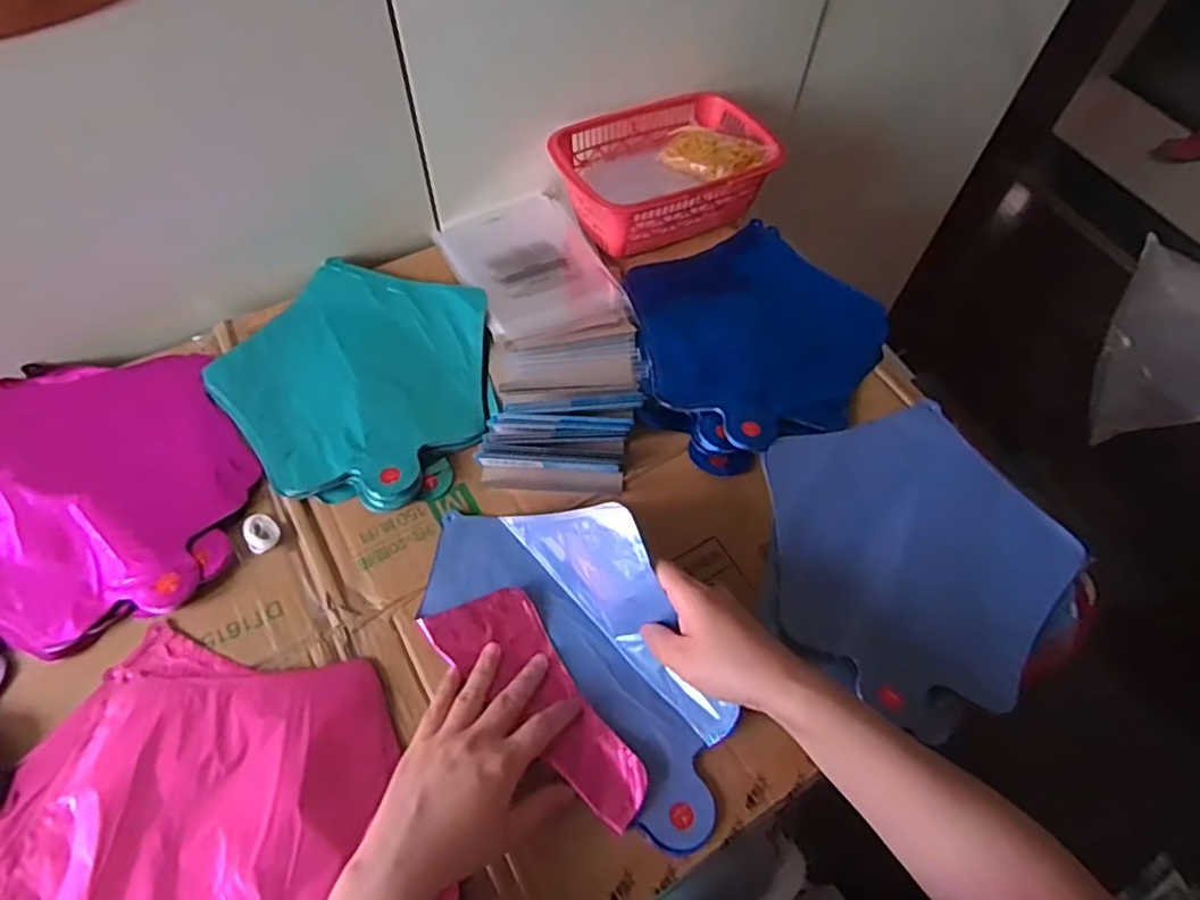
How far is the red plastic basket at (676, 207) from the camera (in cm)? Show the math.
Edges: (571, 207), (781, 142)
Physical size ~ 22.3 cm
Apparent size = sqrt((781 - 571)**2 + (207 - 142)**2) = 220 px
Focal length ~ 680 px
Distance from the camera = focal length * physical size / apparent size = 680 * 22.3 / 220 = 68.9 cm
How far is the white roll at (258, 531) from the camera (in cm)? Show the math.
Edges: (251, 514), (269, 550)
Physical size ~ 3.0 cm
Apparent size = sqrt((269 - 251)**2 + (550 - 514)**2) = 40 px
Distance from the camera = focal length * physical size / apparent size = 680 * 3.0 / 40 = 51.0 cm
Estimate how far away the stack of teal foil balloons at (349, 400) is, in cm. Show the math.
Edges: (203, 383), (488, 383)
Physical size ~ 24.2 cm
Apparent size = 488 - 203 = 285 px
Distance from the camera = focal length * physical size / apparent size = 680 * 24.2 / 285 = 57.7 cm
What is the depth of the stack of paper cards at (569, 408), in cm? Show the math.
Edges: (559, 333), (559, 492)
Physical size ~ 13.2 cm
Apparent size = 492 - 333 = 159 px
Distance from the camera = focal length * physical size / apparent size = 680 * 13.2 / 159 = 56.5 cm
